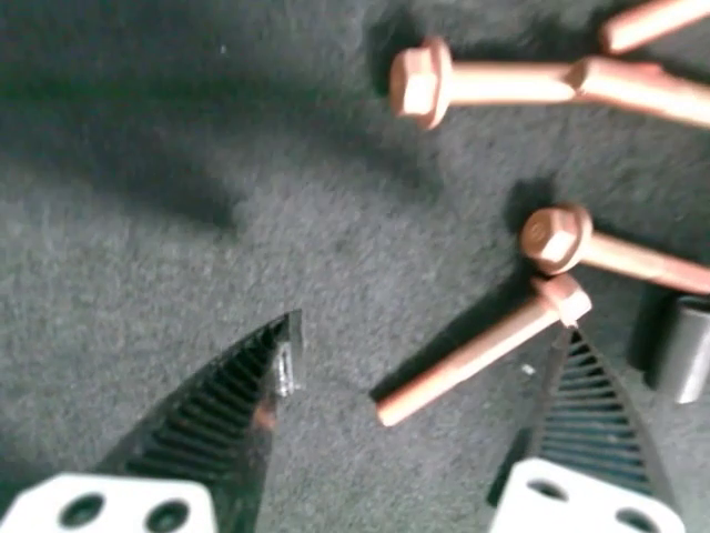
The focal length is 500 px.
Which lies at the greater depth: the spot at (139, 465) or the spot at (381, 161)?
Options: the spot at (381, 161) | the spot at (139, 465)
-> the spot at (381, 161)
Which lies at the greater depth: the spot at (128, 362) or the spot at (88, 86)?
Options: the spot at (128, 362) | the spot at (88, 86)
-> the spot at (128, 362)
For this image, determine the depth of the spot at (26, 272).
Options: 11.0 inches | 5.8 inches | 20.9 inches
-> 5.8 inches
